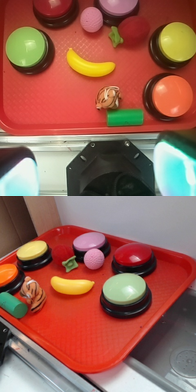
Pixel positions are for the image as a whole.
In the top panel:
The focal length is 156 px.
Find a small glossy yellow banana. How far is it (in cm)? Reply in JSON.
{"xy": [90, 64], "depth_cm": 26.9}
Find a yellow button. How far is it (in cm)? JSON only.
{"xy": [177, 42], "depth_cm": 26.2}
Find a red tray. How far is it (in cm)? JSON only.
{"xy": [48, 107], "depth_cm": 28.8}
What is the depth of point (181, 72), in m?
0.293
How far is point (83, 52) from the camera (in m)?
0.290
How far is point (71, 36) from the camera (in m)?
0.291
